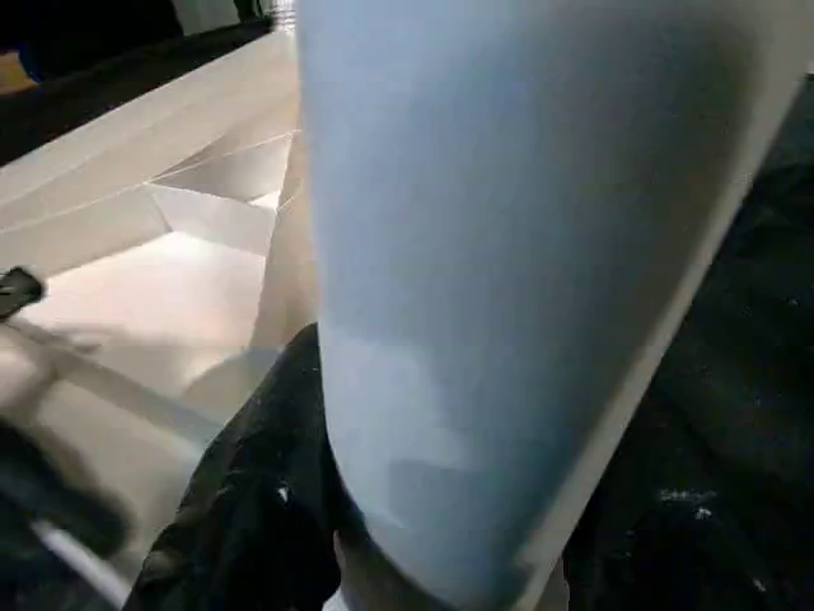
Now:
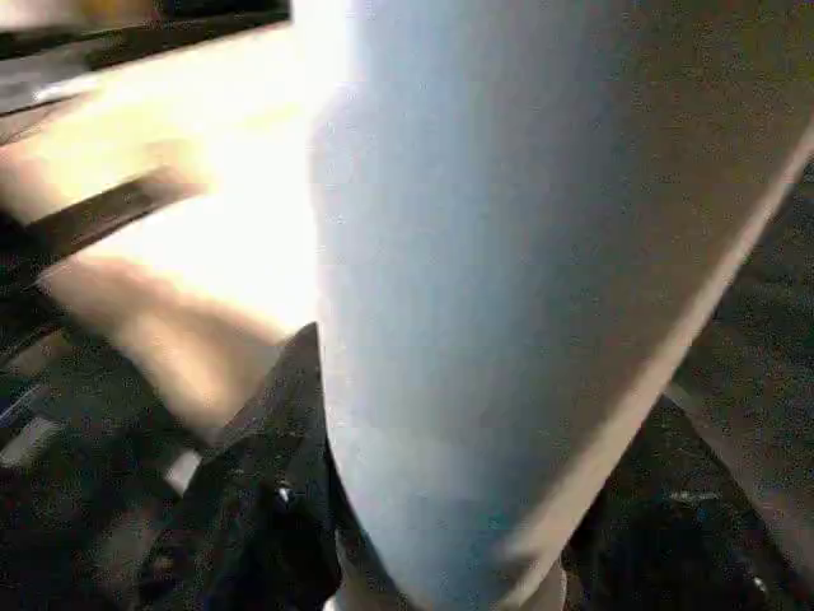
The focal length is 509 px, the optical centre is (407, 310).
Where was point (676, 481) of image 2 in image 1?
on the gripper
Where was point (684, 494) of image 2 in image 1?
on the gripper
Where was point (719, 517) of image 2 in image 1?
on the gripper
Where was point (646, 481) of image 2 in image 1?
on the gripper
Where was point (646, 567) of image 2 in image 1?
on the gripper
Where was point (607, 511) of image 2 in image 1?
on the gripper
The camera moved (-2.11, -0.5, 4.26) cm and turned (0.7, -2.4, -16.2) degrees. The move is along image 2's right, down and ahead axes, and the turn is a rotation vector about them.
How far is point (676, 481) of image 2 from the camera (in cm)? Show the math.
In image 1: it moves with the camera, so can't triangulate
Depth by eye: about 6.5 cm
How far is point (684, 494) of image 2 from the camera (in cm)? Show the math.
In image 1: it moves with the camera, so can't triangulate
Depth by eye: about 6.3 cm
